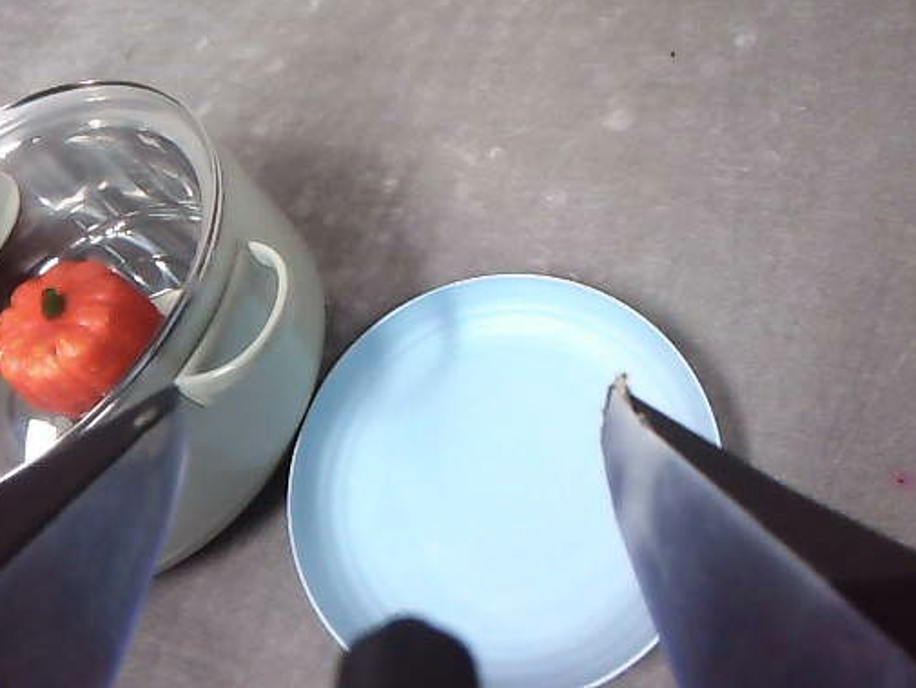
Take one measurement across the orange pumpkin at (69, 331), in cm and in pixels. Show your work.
Physical span ≈ 7.3 cm
Edges: (19, 395), (115, 274)
Span in the image = √((115 − 19)² + (395 − 274)²) = 154 px
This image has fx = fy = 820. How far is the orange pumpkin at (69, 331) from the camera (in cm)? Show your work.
Depth = focal length × physical span / span in the image = 820 × 7.3 / 154 = 38.9 cm
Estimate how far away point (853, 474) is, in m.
0.339
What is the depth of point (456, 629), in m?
0.357
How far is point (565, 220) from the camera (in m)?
0.457
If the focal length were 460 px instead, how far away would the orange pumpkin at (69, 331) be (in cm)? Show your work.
Depth = focal length × physical span / span in the image = 460 × 7.3 / 154 = 21.8 cm
